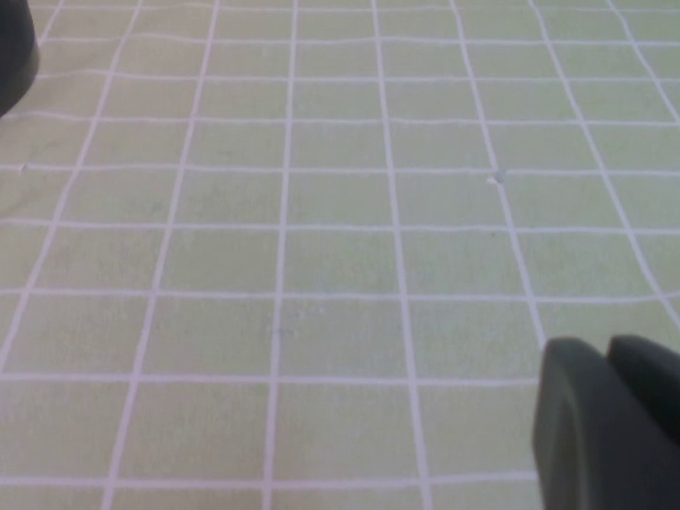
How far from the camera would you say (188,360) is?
319mm

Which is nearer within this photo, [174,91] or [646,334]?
[646,334]

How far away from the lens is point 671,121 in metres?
0.474

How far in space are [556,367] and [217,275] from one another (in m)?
0.262

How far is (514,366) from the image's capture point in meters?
0.323

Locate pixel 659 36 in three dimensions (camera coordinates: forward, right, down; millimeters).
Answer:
(557, 225, -154)

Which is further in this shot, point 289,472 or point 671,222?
point 671,222

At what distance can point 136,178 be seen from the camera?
414mm

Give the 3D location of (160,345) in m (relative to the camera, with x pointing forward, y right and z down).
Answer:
(0.324, -0.076, 0.039)

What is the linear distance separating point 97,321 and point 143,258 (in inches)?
1.75

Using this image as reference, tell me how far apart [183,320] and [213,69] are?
0.225 m

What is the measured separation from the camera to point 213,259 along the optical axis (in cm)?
36.7

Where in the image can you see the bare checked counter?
(326,267)

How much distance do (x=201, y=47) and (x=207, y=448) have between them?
0.323m

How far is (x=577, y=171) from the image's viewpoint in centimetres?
43.2

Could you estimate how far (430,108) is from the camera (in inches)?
18.77

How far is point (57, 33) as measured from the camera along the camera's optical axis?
0.532 meters
